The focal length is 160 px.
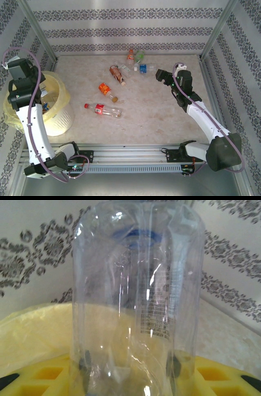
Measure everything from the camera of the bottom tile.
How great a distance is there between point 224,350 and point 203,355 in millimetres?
82

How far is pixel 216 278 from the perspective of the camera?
0.57 metres

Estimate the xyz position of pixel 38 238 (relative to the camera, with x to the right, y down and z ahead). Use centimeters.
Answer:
(-11.0, -7.5, 19.6)

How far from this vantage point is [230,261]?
1.648ft

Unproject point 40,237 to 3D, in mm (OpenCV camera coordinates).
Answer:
(-109, -77, 197)

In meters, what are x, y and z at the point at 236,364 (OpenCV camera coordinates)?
(0.342, 0.206, 0.500)

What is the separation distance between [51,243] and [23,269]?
0.05 m

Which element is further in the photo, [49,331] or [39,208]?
[49,331]

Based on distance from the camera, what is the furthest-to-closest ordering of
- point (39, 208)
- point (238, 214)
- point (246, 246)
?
point (246, 246) > point (238, 214) > point (39, 208)

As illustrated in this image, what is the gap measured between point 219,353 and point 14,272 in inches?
22.82

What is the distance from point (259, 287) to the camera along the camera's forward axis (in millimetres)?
494

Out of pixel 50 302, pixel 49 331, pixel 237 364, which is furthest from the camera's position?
pixel 237 364

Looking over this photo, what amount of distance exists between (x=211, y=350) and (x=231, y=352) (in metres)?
0.07

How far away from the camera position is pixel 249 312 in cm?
56.3

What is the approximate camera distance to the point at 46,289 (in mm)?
258

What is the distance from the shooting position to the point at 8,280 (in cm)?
19.9

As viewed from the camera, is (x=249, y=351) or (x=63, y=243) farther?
(x=249, y=351)

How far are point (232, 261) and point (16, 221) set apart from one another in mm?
560

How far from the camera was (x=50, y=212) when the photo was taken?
0.19 metres

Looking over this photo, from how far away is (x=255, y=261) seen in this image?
18.16 inches

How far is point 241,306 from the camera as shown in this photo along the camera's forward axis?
22.25 inches

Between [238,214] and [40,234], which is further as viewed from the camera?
[238,214]

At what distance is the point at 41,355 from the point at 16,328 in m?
0.09
